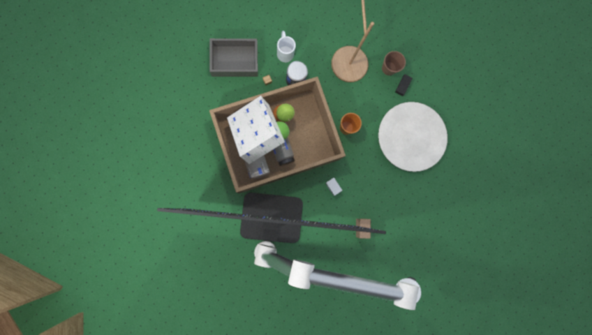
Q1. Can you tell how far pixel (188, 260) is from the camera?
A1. Pixel (188, 260) sits about 1.47 m away.

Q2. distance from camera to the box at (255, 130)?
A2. It's about 1.35 m away.

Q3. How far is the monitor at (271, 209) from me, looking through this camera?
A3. Depth: 1.50 m.

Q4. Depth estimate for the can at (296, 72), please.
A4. Roughly 1.45 m from the viewpoint.

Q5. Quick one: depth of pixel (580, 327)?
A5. Its depth is about 1.54 m.

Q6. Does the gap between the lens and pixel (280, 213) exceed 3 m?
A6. Nope.

